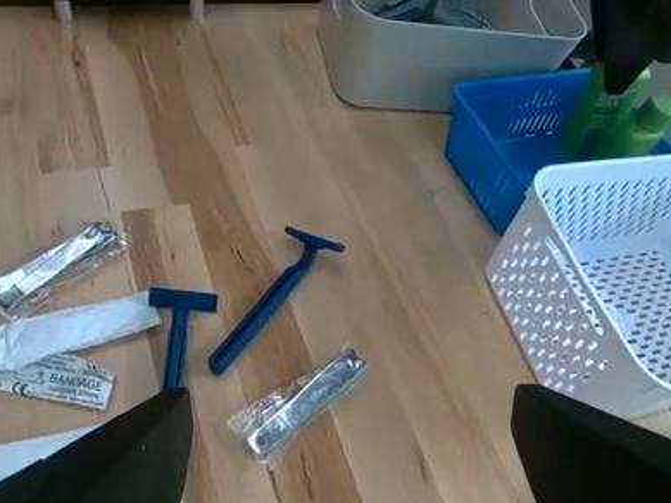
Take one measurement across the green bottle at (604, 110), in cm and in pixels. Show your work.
Physical span ≈ 3.0 cm
Endpoints: (581, 99), (621, 118)
Apparent span = √((621 - 581)² + (118 - 99)²) = 44 px
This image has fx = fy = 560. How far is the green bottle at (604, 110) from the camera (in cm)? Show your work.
Distance = focal length × physical span / apparent span = 560 × 3.0 / 44 = 38.2 cm
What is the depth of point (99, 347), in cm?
31.0
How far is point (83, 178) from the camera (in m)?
0.37
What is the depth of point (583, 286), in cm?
29.3
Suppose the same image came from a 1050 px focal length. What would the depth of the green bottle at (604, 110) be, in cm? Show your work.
Distance = focal length × physical span / apparent span = 1050 × 3.0 / 44 = 71.6 cm
